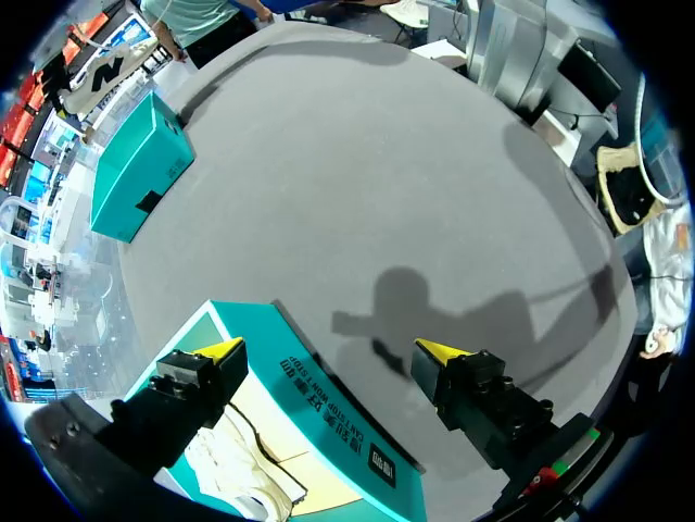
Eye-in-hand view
Between the point at 192,312 and the point at 403,308, the one that lies farther from the camera is the point at 192,312.
Measured point to point, the point at 275,110 and the point at 479,109 are 43 cm apart.
The estimated depth of the point at 169,178 from the camera is 40 cm.
Checking the point at 479,109 against the point at 285,339, the farther from the camera turns out to be the point at 479,109.
The range from the camera to the point at 275,110 is 41 cm.
